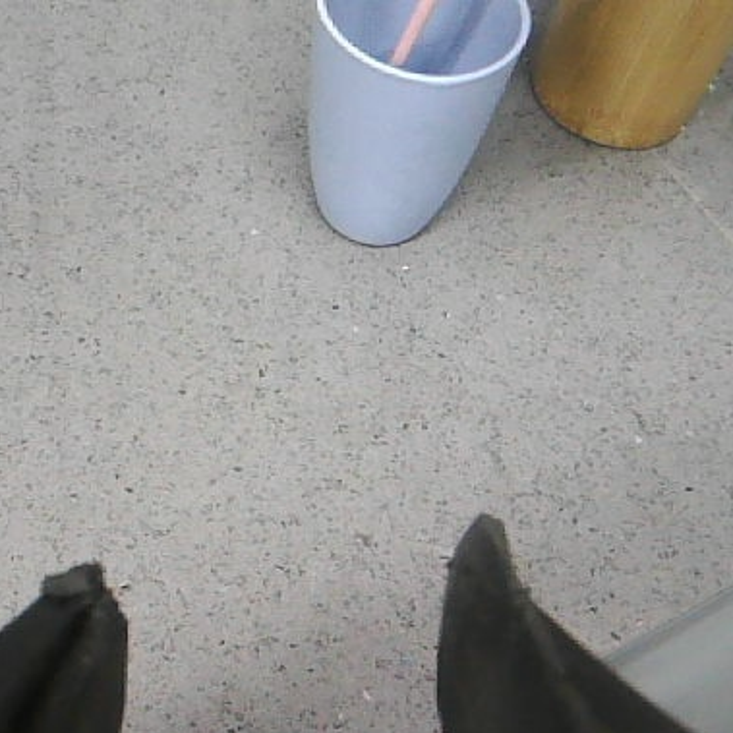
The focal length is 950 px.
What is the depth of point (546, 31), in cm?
46.8
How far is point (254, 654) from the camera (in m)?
0.331
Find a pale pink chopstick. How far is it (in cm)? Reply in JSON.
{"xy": [403, 47], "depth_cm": 39.4}
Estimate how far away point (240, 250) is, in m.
0.416
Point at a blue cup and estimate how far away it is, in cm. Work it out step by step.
Position in the image: (393, 130)
Edges: (310, 122), (488, 122)
Size in the image = 488 − 310 = 178 px
True size ≈ 6.9 cm
Depth = focal length × true size / size in the image = 950 × 6.9 / 178 = 36.8 cm
